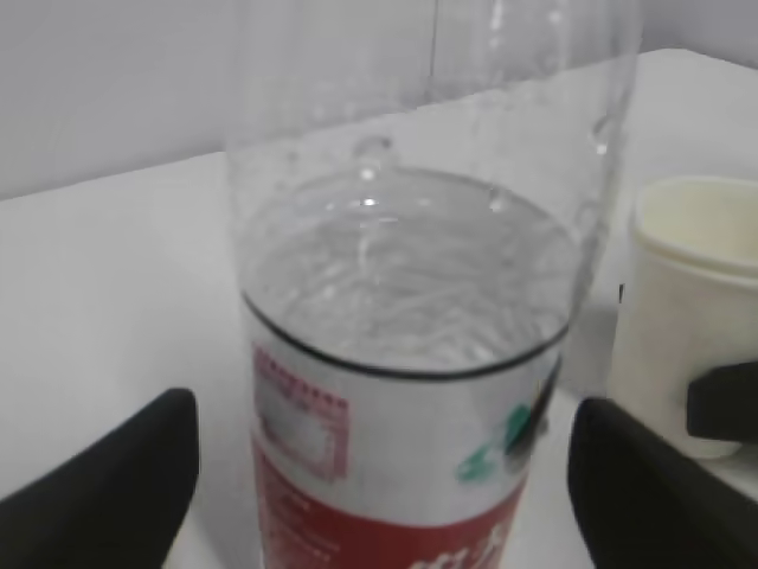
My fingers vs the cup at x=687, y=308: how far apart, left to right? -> right 3.8 inches
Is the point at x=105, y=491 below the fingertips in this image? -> yes
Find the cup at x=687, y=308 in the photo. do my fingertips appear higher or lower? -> lower
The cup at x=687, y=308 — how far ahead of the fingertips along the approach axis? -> around 2.8 inches
